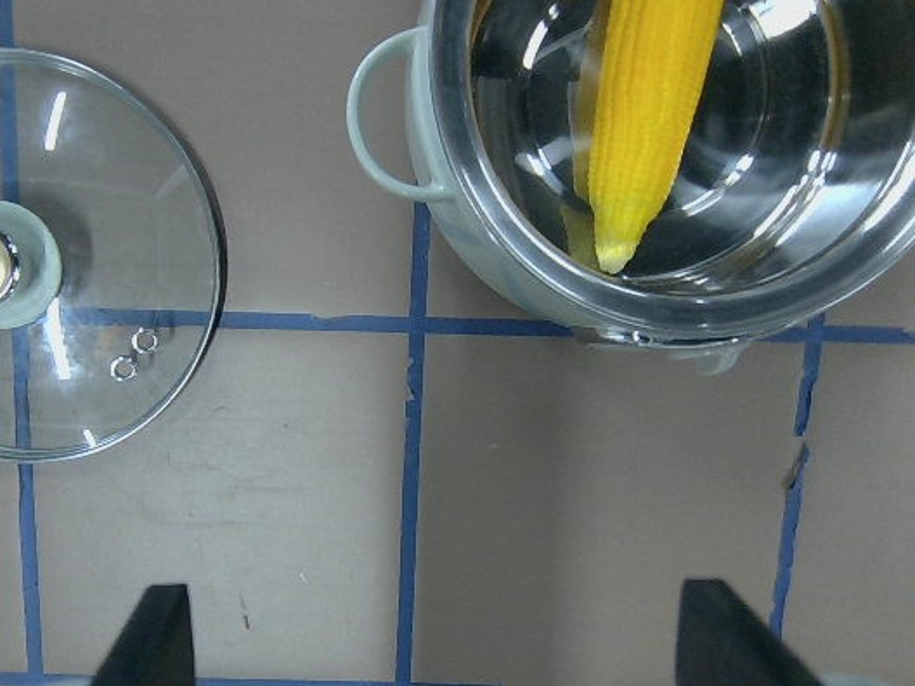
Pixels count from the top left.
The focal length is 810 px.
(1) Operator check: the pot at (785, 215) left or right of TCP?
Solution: right
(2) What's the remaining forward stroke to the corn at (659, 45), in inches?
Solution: 9.7 inches
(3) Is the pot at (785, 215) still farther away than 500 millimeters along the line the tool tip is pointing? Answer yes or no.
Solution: no
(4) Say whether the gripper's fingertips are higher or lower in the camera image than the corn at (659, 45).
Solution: lower
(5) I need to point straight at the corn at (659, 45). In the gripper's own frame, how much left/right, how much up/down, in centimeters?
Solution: 11.1 centimeters to the right, 15.6 centimeters up
